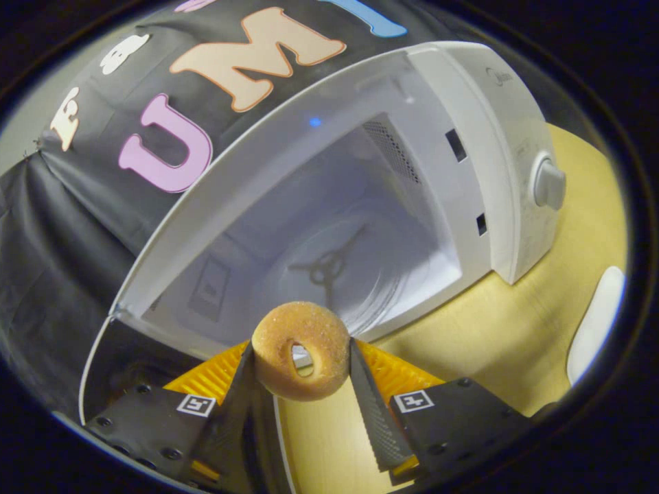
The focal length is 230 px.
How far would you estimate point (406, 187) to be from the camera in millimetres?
191

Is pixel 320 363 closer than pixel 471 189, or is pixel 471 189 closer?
pixel 320 363

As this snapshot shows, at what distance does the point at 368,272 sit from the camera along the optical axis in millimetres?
263

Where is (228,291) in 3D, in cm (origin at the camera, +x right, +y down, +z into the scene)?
(-15.8, 8.1, 31.5)

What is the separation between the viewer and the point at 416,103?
89mm

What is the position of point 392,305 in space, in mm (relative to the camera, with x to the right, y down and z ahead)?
(65, 67, 211)

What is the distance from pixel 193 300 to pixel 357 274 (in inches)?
8.42

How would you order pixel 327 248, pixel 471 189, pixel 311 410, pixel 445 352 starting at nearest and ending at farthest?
pixel 471 189 → pixel 445 352 → pixel 311 410 → pixel 327 248

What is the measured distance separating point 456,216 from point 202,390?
0.637 ft

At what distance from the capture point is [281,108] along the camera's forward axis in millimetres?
82

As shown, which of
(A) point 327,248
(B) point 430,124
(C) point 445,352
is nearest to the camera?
(B) point 430,124

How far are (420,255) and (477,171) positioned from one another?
136 mm

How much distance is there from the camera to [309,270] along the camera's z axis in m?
0.326

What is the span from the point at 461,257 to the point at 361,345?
0.126 meters

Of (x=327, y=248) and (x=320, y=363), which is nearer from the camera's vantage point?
(x=320, y=363)

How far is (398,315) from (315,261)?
0.549 feet

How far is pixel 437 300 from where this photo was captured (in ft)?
0.667

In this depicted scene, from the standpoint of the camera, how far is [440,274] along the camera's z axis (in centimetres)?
20.2

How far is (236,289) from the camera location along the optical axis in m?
0.335

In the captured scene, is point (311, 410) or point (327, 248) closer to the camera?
point (311, 410)

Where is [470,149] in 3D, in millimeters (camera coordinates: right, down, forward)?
(93, -70, 106)

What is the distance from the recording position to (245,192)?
0.106 m

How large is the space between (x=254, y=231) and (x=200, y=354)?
26.0 cm
